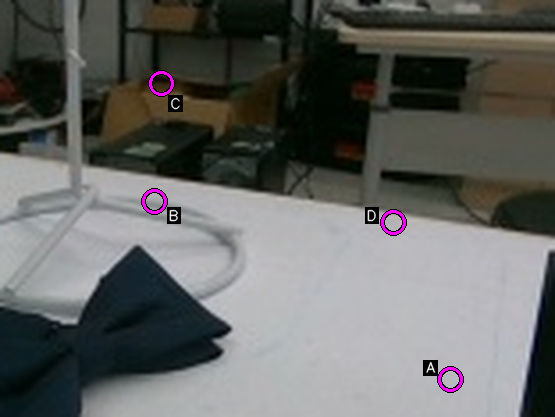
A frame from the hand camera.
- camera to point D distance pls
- 0.43 metres
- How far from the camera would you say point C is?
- 3.09 metres
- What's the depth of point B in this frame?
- 0.42 metres
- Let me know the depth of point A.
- 0.27 metres
